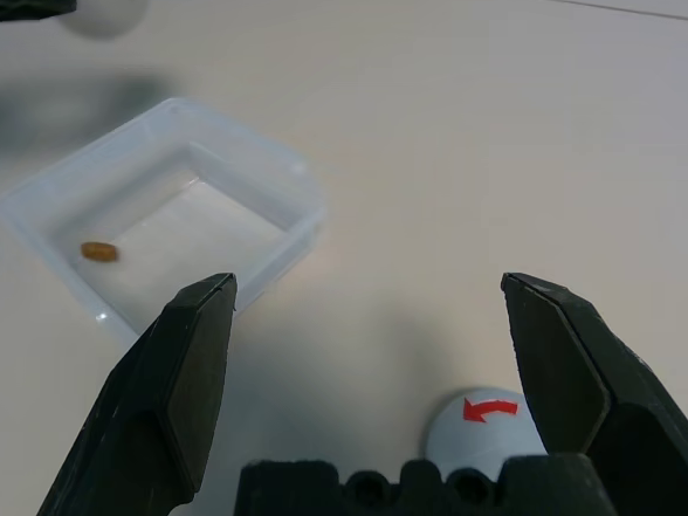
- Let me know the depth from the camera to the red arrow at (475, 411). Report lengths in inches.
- Around 6.4 in.
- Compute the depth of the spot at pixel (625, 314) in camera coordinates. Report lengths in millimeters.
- Around 183 mm.
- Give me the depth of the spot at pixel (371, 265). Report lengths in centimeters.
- Around 21.3 cm.
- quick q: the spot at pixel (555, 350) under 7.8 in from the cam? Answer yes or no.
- Yes.
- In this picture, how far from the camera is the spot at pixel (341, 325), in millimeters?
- Around 193 mm.
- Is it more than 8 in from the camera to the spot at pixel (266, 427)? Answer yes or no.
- No.
